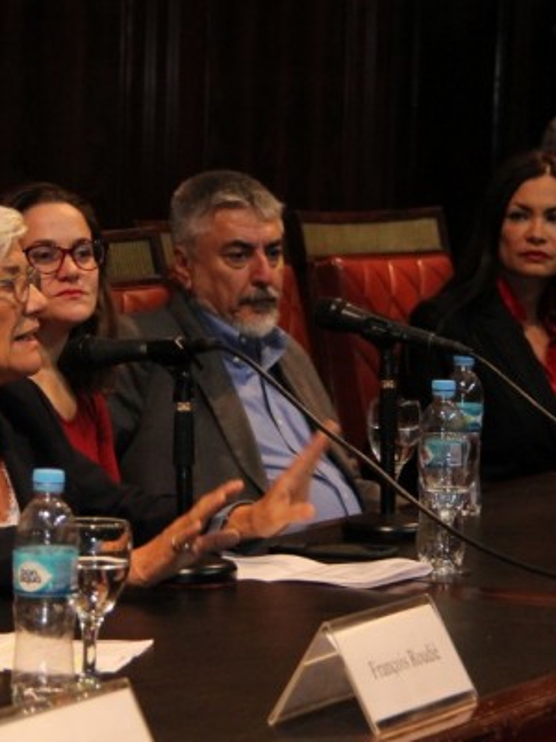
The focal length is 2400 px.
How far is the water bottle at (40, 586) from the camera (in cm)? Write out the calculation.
Edge pixels: (46, 467), (43, 701)
Actual span across the line of sight ≈ 23.7 cm
Apparent span = √((46 − 43)² + (701 − 467)²) = 234 px
Distance = focal length × actual span ÷ apparent span = 2400 × 23.7 ÷ 234 = 243.1 cm
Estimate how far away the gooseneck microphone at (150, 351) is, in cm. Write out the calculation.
Edge pixels: (64, 348), (219, 348)
Actual span across the line of sight ≈ 20.4 cm
Apparent span = 219 − 64 = 155 px
Distance = focal length × actual span ÷ apparent span = 2400 × 20.4 ÷ 155 = 315.9 cm
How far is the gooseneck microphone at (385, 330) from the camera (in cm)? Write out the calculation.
Edge pixels: (313, 308), (473, 353)
Actual span across the line of sight ≈ 24.3 cm
Apparent span = √((473 − 313)² + (353 − 308)²) = 166 px
Distance = focal length × actual span ÷ apparent span = 2400 × 24.3 ÷ 166 = 351.3 cm
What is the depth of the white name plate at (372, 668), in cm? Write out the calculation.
Edge pixels: (267, 721), (465, 665)
Actual span across the line of sight ≈ 20.5 cm
Apparent span = √((465 − 267)² + (721 − 665)²) = 206 px
Distance = focal length × actual span ÷ apparent span = 2400 × 20.5 ÷ 206 = 238.8 cm
